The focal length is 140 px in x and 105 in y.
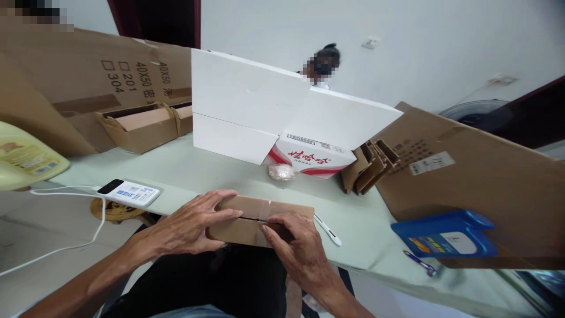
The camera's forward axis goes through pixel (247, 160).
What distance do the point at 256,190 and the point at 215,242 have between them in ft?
1.109

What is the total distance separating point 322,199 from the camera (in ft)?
1.944

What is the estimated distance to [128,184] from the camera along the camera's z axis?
1.423 ft

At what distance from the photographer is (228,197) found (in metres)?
0.290

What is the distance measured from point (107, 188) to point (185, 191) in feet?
0.698

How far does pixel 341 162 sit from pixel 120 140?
0.872 m

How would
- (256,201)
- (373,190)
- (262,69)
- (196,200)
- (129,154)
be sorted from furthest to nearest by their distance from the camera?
(373,190)
(129,154)
(262,69)
(256,201)
(196,200)

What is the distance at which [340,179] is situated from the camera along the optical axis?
68.7 cm

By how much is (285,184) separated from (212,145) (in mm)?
399

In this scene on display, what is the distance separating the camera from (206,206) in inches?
9.67

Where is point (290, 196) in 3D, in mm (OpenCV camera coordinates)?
(178, 197, 575)

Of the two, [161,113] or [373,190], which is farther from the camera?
[373,190]

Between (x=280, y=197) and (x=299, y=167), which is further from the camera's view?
(x=299, y=167)

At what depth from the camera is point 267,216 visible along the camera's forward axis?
0.923ft

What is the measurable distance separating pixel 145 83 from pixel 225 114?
0.353 meters

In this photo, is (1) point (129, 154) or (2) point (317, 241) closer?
(2) point (317, 241)

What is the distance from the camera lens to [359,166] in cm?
53.2

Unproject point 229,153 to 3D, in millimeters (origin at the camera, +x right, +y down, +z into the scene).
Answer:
(-84, -38, 655)

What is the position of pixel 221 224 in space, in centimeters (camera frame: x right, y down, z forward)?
(-4.7, 15.8, 25.6)

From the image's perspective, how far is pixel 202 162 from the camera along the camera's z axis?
23.45 inches

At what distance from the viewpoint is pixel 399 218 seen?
22.78 inches

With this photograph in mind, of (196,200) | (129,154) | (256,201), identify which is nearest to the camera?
(196,200)

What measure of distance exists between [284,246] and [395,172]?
30.95 inches
